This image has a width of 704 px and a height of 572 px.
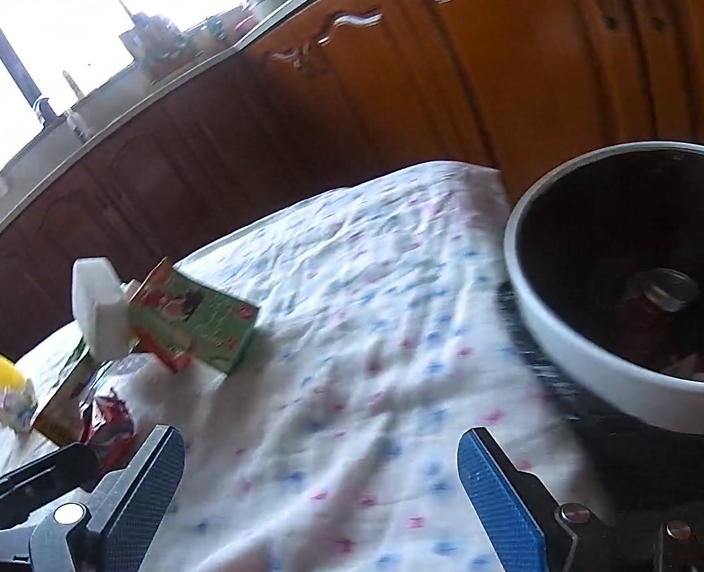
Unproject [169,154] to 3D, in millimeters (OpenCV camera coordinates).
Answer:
(-629, -477, 1282)

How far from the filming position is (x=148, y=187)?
4.194 ft

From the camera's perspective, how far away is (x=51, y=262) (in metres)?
1.156

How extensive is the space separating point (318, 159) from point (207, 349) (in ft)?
4.195

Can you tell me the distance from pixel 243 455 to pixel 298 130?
1356mm

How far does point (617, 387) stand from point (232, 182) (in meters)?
1.474

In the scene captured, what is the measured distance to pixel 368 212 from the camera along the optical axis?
33.8 centimetres

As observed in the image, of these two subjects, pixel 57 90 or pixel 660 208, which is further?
pixel 57 90

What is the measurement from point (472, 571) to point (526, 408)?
0.222 ft

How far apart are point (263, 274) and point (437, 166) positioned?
0.188m

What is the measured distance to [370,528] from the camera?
138 mm

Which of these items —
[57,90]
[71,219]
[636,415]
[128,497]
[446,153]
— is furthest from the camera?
[57,90]

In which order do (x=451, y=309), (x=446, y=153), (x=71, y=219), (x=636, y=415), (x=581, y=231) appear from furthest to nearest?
(x=71, y=219) > (x=446, y=153) > (x=581, y=231) > (x=451, y=309) > (x=636, y=415)

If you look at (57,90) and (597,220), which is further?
(57,90)

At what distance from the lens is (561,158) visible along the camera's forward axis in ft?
2.066

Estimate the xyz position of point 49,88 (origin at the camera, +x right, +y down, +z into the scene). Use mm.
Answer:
(-1398, -995, 1377)

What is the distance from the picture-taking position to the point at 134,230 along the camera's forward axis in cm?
129.8

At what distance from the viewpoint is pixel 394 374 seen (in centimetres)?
19.7

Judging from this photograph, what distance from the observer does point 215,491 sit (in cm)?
18.5

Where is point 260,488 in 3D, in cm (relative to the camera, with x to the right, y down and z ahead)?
(-4.3, 9.7, 17.6)

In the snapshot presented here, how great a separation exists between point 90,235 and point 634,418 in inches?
59.57

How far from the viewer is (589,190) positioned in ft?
0.748
